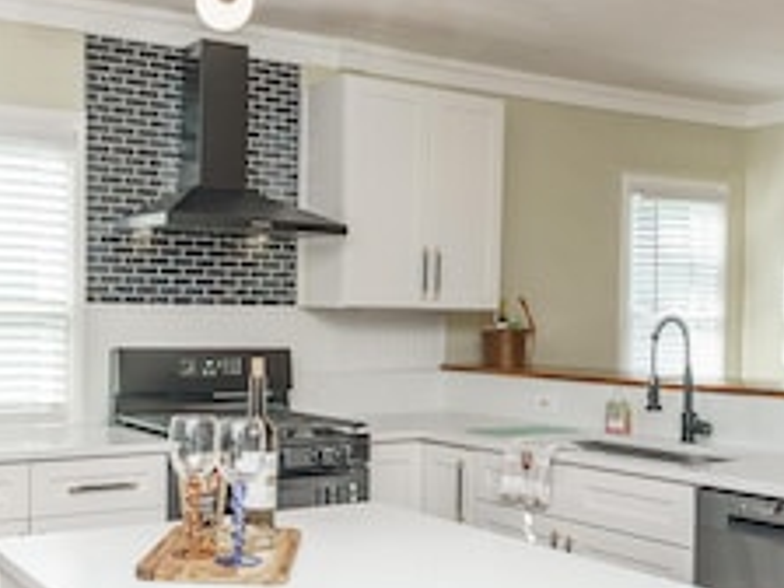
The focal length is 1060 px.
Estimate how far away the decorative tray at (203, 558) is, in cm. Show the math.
Edge pixels: (140, 557), (295, 561)
True size ≈ 27.7 cm
Size in pixels = √((295 - 140)² + (561 - 557)²) = 155 px
Distance from the camera = focal length · true size / size in pixels = 1060 · 27.7 / 155 = 189.4 cm
